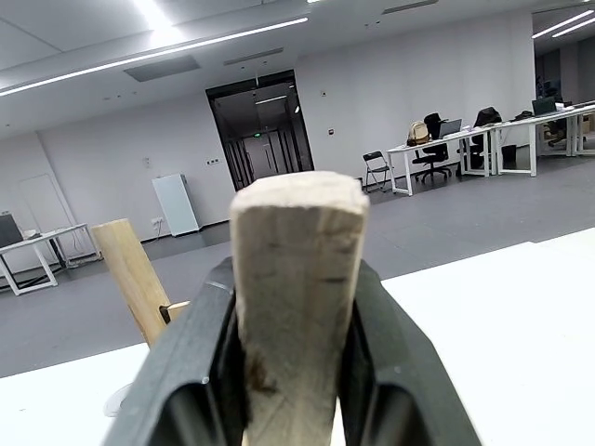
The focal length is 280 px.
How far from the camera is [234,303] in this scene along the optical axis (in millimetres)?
67

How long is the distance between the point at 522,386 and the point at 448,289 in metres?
0.173

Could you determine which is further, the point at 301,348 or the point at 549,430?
the point at 549,430

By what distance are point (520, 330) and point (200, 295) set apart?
0.366 metres

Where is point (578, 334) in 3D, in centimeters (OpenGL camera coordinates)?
(28.5, -9.6, -28.0)

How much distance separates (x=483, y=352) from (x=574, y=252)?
27.9 centimetres

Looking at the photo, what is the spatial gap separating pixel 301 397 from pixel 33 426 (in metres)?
0.451

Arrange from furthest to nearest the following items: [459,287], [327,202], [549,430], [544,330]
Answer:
[459,287], [544,330], [549,430], [327,202]

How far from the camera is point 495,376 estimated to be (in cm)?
26.0

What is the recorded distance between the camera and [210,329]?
0.061 meters

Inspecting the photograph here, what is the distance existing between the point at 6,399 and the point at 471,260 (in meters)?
0.737

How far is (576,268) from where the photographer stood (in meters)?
0.380

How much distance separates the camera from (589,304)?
31.4cm

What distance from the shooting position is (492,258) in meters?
0.459

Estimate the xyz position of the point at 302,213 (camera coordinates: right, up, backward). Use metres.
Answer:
(0.001, 0.005, -0.055)

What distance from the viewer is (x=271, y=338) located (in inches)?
2.45

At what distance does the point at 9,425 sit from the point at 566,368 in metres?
0.615

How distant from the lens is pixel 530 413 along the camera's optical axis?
0.722 ft

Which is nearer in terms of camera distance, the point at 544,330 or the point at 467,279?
the point at 544,330

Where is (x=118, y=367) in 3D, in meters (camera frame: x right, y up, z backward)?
(-0.256, -0.185, -0.406)

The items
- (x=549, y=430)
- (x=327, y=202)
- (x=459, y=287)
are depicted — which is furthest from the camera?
(x=459, y=287)

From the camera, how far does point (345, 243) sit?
0.186 feet

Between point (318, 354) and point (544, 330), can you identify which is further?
point (544, 330)
